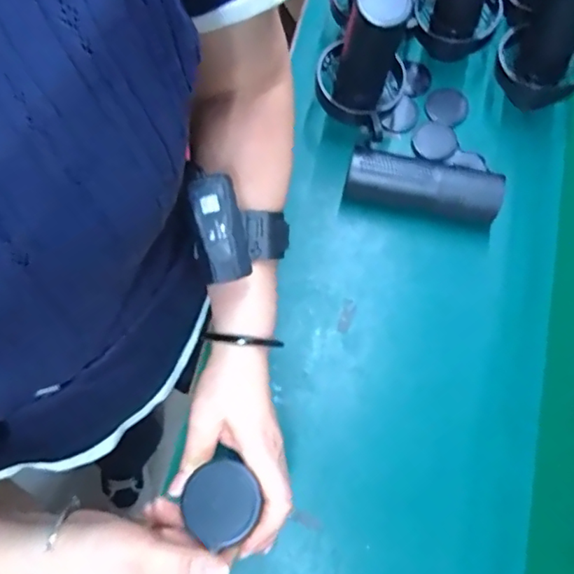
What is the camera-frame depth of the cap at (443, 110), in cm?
64.4
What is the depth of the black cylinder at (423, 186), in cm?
58.4
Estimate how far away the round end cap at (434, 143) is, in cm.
62.5
